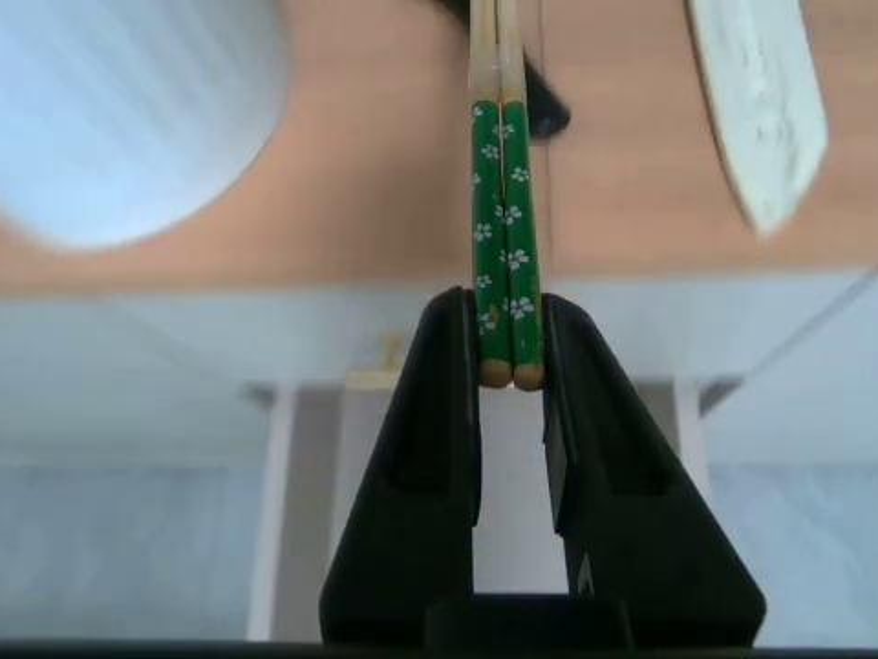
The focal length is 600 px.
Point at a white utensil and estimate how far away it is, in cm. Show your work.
Position in the image: (756, 103)
Endpoints: (712, 120), (820, 97)
Span in the image = sqrt((820 - 712)^2 + (120 - 97)^2) = 110 px
Real span: about 5.1 cm
Distance = focal length * real span / span in the image = 600 * 5.1 / 110 = 27.8 cm
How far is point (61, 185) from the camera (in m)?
0.240
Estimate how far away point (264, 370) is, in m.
0.463
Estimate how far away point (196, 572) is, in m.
0.971
